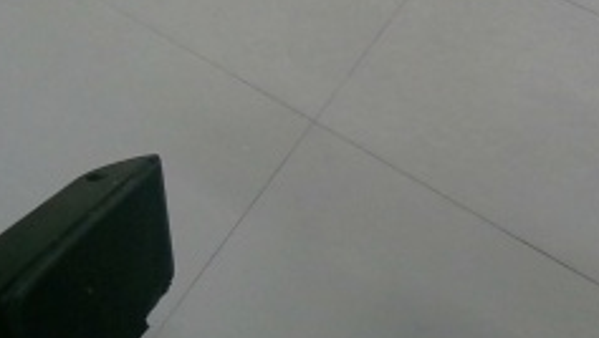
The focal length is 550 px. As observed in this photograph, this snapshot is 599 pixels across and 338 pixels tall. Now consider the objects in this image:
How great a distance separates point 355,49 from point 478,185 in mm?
71

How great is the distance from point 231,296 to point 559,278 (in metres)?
0.105

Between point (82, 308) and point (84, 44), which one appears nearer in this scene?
point (82, 308)

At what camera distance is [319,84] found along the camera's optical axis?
0.205m

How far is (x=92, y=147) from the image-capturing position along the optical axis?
0.215m

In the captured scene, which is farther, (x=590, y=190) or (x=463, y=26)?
(x=463, y=26)

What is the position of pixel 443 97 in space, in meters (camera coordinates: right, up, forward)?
(0.052, 0.026, 0.193)

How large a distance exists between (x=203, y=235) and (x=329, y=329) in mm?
54

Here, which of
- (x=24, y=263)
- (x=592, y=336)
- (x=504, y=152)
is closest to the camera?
(x=24, y=263)

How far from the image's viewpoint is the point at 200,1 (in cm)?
23.0

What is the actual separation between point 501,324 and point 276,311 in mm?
70

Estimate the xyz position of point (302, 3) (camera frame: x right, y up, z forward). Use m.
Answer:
(0.002, 0.067, 0.220)

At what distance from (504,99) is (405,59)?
40 millimetres

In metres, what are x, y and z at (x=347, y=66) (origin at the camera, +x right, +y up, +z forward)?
(0.019, 0.039, 0.206)

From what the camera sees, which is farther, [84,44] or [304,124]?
[84,44]

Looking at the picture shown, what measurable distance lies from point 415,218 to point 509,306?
0.132 feet

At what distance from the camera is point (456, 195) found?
0.588 feet

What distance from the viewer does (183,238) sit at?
19.5cm

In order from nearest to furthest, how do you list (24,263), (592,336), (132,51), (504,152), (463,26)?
(24,263)
(592,336)
(504,152)
(463,26)
(132,51)

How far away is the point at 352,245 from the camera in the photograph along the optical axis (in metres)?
0.181

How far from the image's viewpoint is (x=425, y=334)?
0.166 meters

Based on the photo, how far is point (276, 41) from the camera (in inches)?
8.50

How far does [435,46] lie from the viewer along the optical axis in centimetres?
20.1
